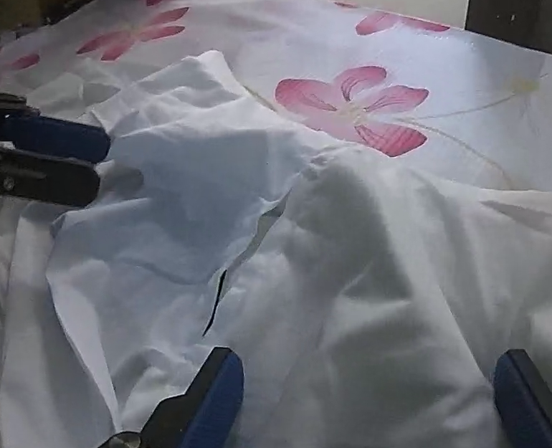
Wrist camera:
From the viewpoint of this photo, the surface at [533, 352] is 9.6 centimetres away.
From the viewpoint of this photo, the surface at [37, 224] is 18.1 centimetres away.
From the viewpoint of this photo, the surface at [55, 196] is 15.8 centimetres away.
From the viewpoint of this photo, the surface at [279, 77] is 27.3 centimetres away.
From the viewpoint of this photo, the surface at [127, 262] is 16.3 centimetres away.
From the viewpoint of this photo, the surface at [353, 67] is 27.1 centimetres away.
